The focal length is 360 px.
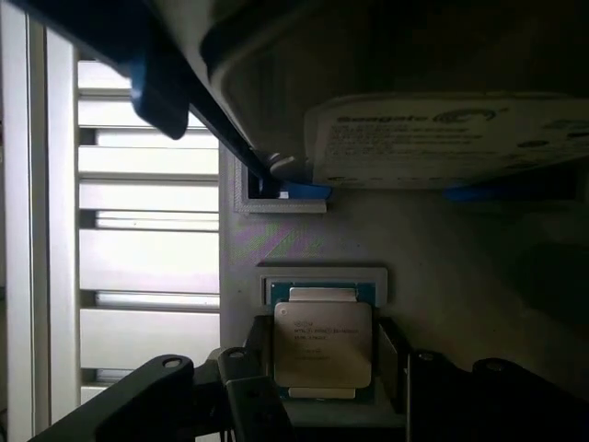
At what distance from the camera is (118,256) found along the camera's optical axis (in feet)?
0.58

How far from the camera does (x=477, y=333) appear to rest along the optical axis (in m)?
0.16

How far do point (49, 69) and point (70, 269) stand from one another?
98 millimetres

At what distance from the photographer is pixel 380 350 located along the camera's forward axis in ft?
0.46

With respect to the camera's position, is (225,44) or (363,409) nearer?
(225,44)

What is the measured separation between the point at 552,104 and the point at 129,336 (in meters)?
0.19

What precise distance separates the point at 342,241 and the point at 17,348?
0.17 meters

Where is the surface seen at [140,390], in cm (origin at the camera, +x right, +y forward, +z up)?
(-3.6, 8.4, -3.9)

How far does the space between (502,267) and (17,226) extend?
23.1 cm

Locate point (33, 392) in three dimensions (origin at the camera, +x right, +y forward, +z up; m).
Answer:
(-0.131, 0.180, -0.084)

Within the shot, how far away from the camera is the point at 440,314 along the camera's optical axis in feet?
0.54

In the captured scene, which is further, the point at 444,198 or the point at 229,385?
the point at 444,198

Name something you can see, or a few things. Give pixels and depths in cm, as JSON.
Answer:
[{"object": "cpu", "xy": [321, 343], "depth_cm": 14.9}]

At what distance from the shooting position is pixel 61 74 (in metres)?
0.17

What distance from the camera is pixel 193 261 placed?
0.17m

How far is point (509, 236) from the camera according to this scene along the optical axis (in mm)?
161

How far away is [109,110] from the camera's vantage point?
174mm
